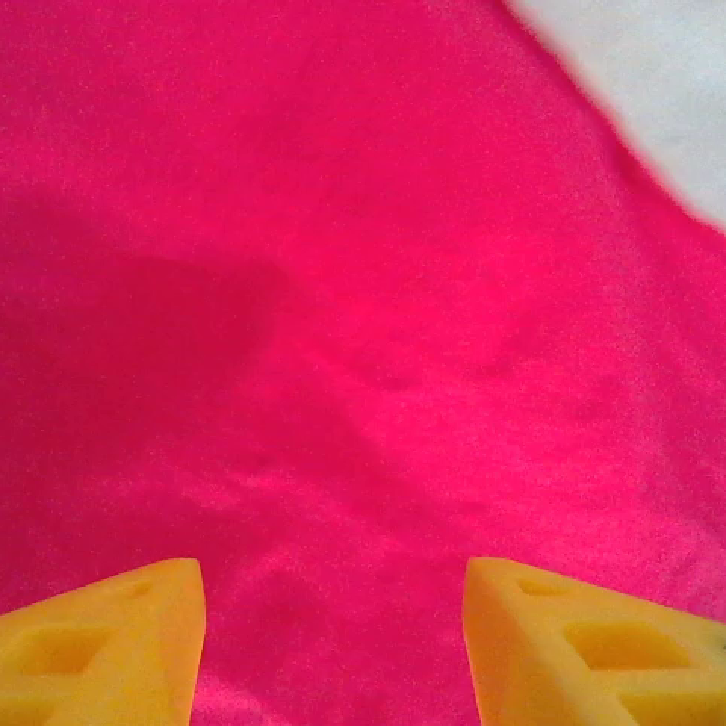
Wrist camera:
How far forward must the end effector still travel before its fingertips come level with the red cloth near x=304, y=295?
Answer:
roughly 93 millimeters
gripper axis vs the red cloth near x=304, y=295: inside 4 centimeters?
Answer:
yes
